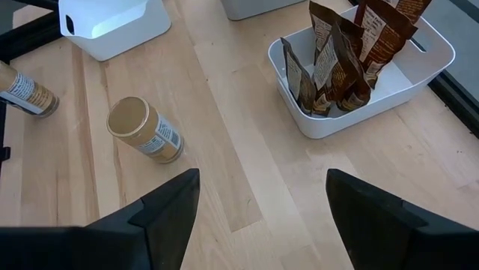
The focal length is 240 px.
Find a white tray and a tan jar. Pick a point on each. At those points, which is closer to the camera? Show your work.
White tray: at (416, 66), depth ~ 33.3 cm
Tan jar: at (137, 124), depth ~ 29.5 cm
Compare the depths: 29.5 < 33.3
Closer: tan jar
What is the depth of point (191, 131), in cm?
40.0
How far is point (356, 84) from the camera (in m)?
0.273
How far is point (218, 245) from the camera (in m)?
0.322
